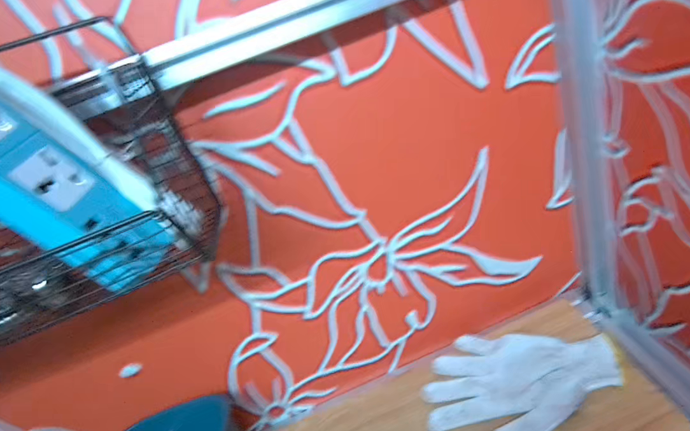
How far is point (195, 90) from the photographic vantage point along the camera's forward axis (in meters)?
0.45

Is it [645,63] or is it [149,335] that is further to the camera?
[149,335]

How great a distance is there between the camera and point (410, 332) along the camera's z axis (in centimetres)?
55.7

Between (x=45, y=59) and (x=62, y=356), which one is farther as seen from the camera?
(x=62, y=356)

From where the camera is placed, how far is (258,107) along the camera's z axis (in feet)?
1.51

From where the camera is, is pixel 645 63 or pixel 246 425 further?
pixel 246 425

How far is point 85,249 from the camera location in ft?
1.10

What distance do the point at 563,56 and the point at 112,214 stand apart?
44.7 cm

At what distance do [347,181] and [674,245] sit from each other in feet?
1.14

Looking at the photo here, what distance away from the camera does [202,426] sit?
1.788 feet

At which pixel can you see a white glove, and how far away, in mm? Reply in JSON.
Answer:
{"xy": [524, 385], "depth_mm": 419}

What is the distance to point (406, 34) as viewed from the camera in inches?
17.48

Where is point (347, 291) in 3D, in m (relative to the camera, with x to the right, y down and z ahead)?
(0.007, 0.089, 0.533)

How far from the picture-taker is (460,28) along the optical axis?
1.453ft

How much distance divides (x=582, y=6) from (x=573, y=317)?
32.1cm

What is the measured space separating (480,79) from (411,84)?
77 mm

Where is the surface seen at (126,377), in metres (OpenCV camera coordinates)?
(-0.256, 0.186, 0.557)

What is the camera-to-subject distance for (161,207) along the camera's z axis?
335 millimetres
